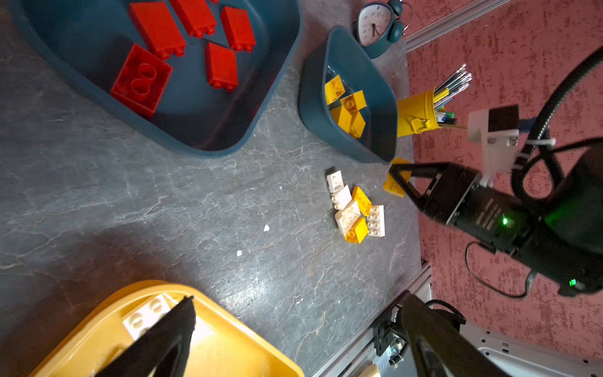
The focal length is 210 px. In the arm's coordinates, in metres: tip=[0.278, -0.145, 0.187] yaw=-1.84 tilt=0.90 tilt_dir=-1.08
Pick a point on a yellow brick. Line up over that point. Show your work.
Yellow brick: pixel (359, 195)
Where the gripper would land: (183, 253)
Gap right in the picture ~ 0.329 m
Gap up in the picture ~ 0.070 m
Picture right, in the arm's axes = (cos(yaw), sin(yaw)) = (cos(-1.84), sin(-1.84)) = (-0.266, -0.964)
Picture up, in the arm's axes = (-sin(yaw), cos(yaw)) = (0.964, -0.266)
Move = gap right * picture right + gap up * picture up = 0.329 * (-0.266, -0.964) + 0.070 * (0.964, -0.266) = (-0.020, -0.336) m
Goal = tip + move = (0.278, -0.145) + (-0.020, -0.336) = (0.258, -0.481) m
Length of the move = sqrt((-0.020)**2 + (-0.336)**2) = 0.337 m
Lined up already (within 0.02 m)? 0.337 >= 0.02, so no
